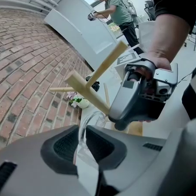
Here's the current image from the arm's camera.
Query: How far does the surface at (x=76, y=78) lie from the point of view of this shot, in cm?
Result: 8.1cm
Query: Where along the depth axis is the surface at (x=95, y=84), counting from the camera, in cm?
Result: 55.2cm
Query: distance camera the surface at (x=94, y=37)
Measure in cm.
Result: 163.8cm
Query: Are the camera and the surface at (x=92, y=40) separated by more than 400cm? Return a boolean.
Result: false
